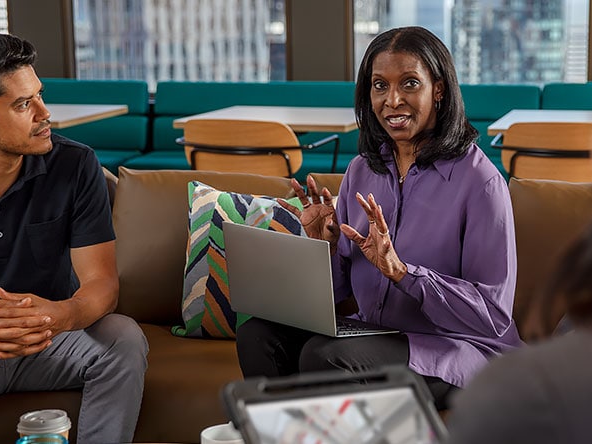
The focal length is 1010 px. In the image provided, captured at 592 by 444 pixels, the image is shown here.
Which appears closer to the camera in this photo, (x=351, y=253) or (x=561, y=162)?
(x=351, y=253)

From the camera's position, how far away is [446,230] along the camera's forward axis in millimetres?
2198

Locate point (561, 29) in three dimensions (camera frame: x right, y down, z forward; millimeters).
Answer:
(1602, -1163, 6153)

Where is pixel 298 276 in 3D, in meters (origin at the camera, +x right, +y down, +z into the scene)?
(0.01, 0.12, 2.16)

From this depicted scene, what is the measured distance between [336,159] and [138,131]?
1527 mm

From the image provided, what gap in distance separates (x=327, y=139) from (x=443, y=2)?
71.8 inches

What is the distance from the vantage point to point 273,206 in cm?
263

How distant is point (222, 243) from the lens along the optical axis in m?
2.62

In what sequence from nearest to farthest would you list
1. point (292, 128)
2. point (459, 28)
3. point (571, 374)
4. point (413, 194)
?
point (571, 374), point (413, 194), point (292, 128), point (459, 28)

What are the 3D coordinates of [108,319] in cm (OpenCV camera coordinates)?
(-45, 23, 240)

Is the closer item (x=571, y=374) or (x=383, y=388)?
(x=571, y=374)

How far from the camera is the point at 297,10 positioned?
6.42m

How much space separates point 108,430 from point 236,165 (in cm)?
241

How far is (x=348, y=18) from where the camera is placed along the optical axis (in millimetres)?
6350

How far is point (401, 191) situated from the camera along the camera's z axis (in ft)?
7.60

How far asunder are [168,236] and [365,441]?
189 cm

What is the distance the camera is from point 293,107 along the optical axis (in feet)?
19.2

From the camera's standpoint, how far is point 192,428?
2340 millimetres

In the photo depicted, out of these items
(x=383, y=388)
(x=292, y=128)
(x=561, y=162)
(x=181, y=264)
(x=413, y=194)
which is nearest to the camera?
(x=383, y=388)

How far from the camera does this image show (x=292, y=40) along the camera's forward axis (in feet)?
21.2

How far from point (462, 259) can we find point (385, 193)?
0.83 ft

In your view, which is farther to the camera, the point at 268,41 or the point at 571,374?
the point at 268,41

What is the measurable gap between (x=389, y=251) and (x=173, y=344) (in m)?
0.79
